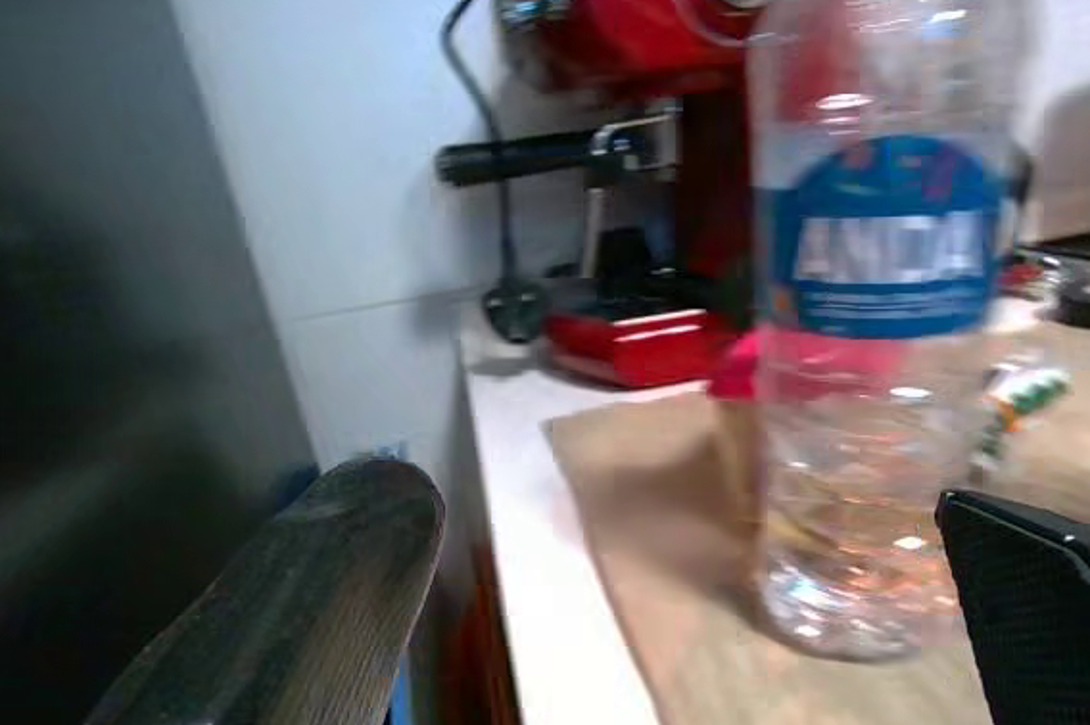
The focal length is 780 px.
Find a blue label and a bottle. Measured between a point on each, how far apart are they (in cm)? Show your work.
Blue label: at (885, 234), depth ≈ 17.6 cm
Bottle: at (885, 71), depth ≈ 16.5 cm
Gap across the image ≈ 3.2 cm
Depth gap = 17.6 − 16.5 = 1.1 cm
Distance = √(gap across the image² + depth gap²) = √(3.2² + 1.1²) = 3.4 cm
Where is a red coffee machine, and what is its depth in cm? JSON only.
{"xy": [641, 39], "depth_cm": 43.5}
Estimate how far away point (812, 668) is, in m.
0.23
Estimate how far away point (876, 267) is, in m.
0.18
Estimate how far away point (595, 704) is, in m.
0.23
